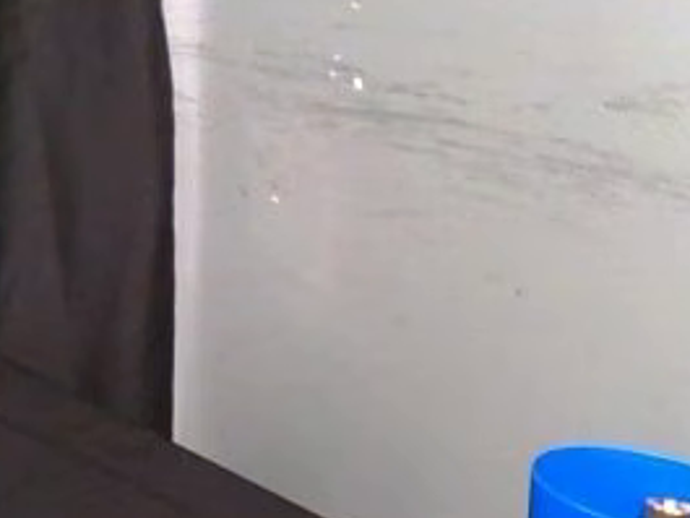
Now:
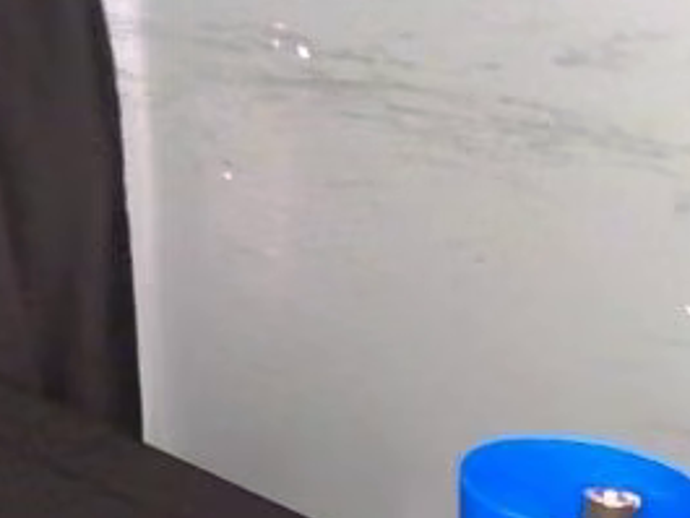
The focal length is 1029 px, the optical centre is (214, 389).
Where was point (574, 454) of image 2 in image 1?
[636, 464]
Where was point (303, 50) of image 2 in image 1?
[358, 82]
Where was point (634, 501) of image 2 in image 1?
out of view
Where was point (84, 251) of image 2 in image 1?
[129, 263]
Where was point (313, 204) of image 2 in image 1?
[358, 231]
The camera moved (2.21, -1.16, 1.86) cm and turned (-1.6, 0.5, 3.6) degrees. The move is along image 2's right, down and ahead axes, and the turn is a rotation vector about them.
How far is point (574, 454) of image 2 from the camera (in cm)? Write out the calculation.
Same point in image 1: (636, 464)
Lens distortion: small
With the camera's turn undone = (636, 464) rotated by (1.6, -0.5, -3.6) degrees = (628, 409)
Disparity in x = 628 - 574 = 54 px
Pixels from centre = 628 - 214 = 414 px
Depth = (focal length * move right - pixels from centre * move ahead) / disparity = (1029 * 2.21 - 414 * 1.86) / 54 = (2274.09 - 770.04) / 54 = 1504.05 / 54 = 27.9 cm
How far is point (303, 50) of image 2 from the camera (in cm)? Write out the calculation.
Same point in image 1: (358, 82)
Lens distortion: small
With the camera's turn undone = (358, 82) rotated by (1.6, -0.5, -3.6) degrees = (329, 43)
Disparity in x = 329 - 303 = 26 px
Pixels from centre = 329 - 214 = 115 px
Depth = (focal length * move right - pixels from centre * move ahead) / disparity = (1029 * 2.21 - 115 * 1.86) / 26 = (2274.09 - 213.9) / 26 = 2060.19 / 26 = 79.2 cm
